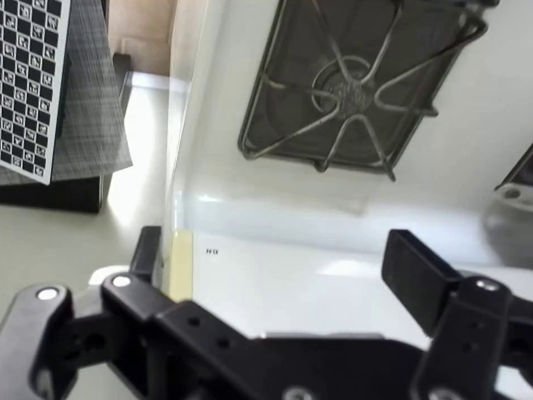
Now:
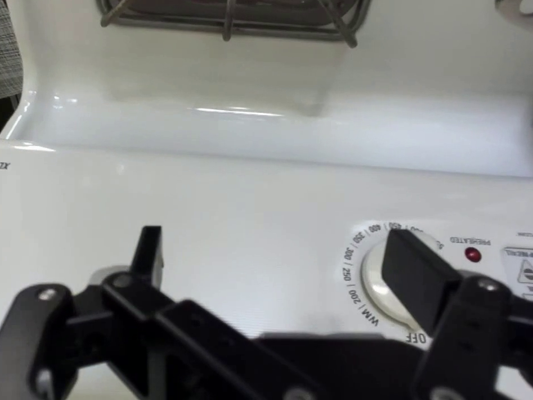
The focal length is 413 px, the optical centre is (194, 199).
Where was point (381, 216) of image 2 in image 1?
hidden
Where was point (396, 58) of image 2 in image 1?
[410, 185]
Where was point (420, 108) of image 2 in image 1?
[421, 215]
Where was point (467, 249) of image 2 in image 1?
hidden
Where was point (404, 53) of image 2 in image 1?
[416, 183]
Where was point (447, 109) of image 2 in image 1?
[436, 216]
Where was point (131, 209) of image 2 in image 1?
[298, 284]
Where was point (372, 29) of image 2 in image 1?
[401, 166]
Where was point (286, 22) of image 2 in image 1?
[351, 161]
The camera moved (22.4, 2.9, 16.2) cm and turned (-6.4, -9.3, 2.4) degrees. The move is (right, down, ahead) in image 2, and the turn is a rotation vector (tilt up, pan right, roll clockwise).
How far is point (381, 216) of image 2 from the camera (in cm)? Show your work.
In image 1: hidden, so can't triangulate
Depth ≈ 26.3 cm
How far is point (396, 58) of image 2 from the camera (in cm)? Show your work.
In image 1: (410, 185)
Lens distortion: small
Corrected for the turn = (410, 185) rotated by (6.4, 9.3, -2.4) degrees = (506, 123)
Disparity in x = 506 - 396 = 110 px
Pixels from centre = 506 - 194 = 312 px
Depth = (focal length × move right - pixels from centre × move ahead) / disparity = (413 × 22.4 - 312 × 16.2) / 110 = (9251.2 - 5054.4) / 110 = 4196.8 / 110 = 38.2 cm
